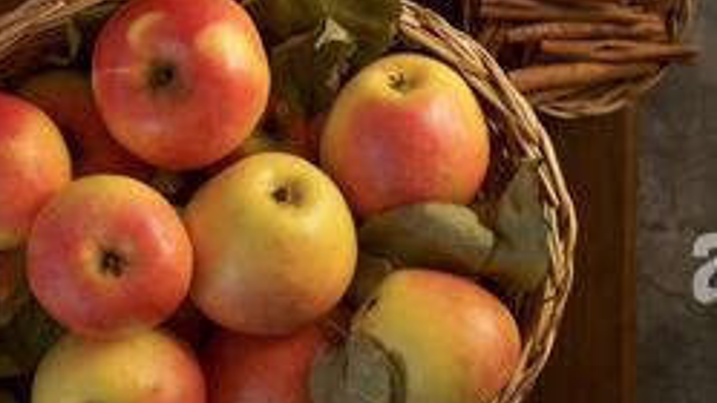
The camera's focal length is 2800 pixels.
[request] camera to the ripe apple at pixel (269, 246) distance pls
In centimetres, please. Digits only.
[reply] 107.3
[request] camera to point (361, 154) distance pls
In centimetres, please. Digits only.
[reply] 111.5
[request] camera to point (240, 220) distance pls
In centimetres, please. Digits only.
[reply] 108.1
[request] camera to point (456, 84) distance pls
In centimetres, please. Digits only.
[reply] 113.2
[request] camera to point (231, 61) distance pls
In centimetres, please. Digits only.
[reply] 109.9
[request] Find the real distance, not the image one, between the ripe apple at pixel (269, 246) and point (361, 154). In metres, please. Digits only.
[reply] 0.064
